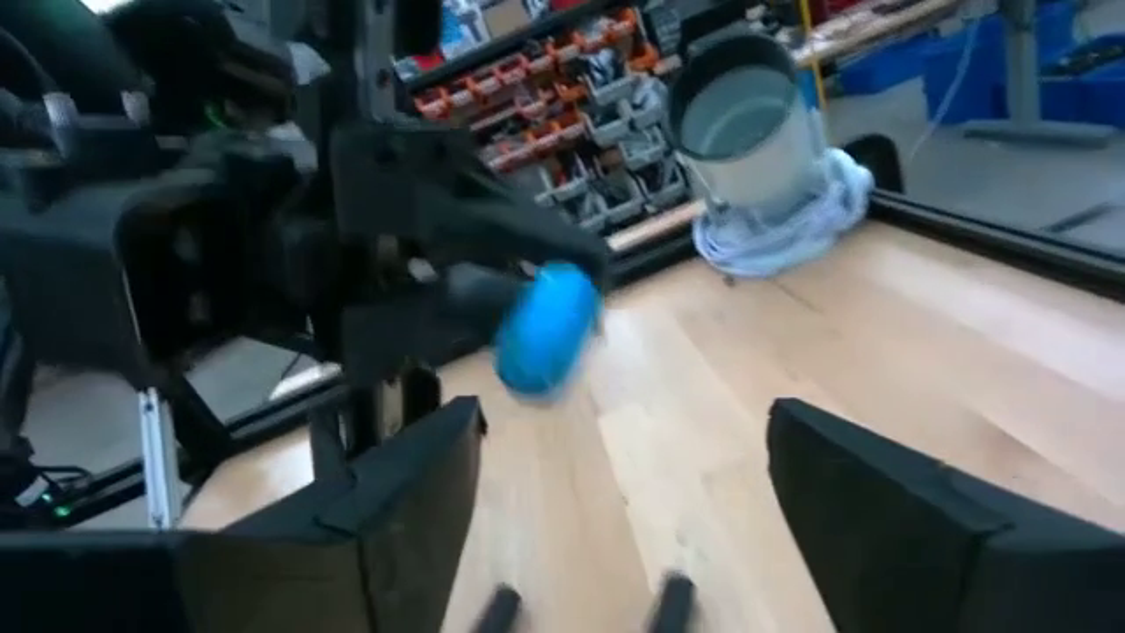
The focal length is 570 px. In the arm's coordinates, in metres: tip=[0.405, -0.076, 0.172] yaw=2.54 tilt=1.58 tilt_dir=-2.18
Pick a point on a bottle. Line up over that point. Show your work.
Bottle: pixel (547, 329)
Where the gripper would land: below the image
Gap right in the image ~ -0.011 m
Gap up in the image ~ 0.021 m
Image right, in the arm's axes = (cos(yaw), sin(yaw)) = (cos(2.54), sin(2.54)) = (-0.824, 0.566)
Image up, in the arm's axes = (-sin(yaw), cos(yaw)) = (-0.566, -0.824)
Move = gap right * image right + gap up * image up = -0.011 * (-0.824, 0.566) + 0.021 * (-0.566, -0.824) = (-0.003, -0.024) m
Target = tip + move = (0.405, -0.076) + (-0.003, -0.024) = (0.402, -0.100) m
Length of the move = sqrt((-0.003)**2 + (-0.024)**2) = 0.024 m
Lined up already (within 0.02 m)? 0.024 >= 0.02, so no
